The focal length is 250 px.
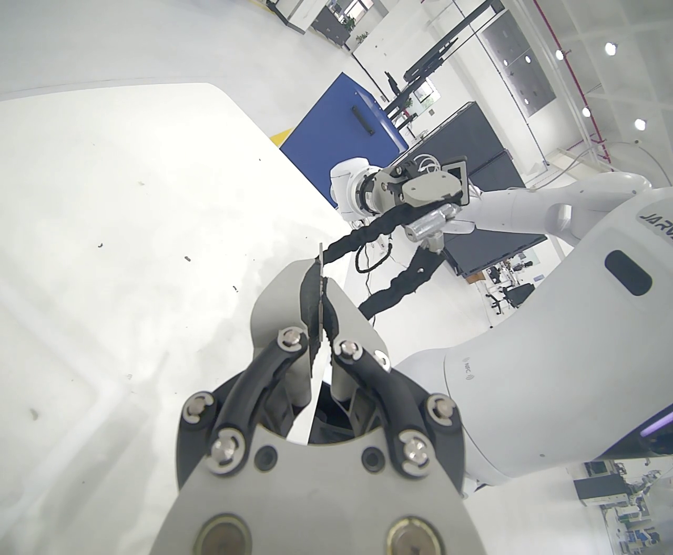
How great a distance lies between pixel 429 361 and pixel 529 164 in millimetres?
6986

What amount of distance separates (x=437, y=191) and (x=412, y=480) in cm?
27.4

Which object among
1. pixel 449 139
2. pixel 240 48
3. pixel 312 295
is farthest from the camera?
pixel 449 139

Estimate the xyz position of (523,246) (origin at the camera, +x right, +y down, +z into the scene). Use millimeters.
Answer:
(3102, -542, 3744)

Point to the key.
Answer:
(321, 268)

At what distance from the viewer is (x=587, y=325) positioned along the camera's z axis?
0.27 meters

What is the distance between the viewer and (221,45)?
90.30 inches

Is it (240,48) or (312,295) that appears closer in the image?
(312,295)

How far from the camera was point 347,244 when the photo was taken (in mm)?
301

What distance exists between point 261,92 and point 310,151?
1800mm

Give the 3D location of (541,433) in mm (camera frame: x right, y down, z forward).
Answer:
(275, 190, 293)

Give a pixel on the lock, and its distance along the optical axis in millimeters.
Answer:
(429,223), 253 millimeters

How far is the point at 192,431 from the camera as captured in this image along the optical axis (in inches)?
2.62

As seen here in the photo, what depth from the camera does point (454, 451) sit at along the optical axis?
0.06 m

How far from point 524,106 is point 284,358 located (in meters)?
7.07

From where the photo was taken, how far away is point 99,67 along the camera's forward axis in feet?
3.90

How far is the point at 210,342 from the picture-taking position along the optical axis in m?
0.33

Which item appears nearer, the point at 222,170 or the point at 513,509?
the point at 222,170

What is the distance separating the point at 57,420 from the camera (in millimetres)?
171
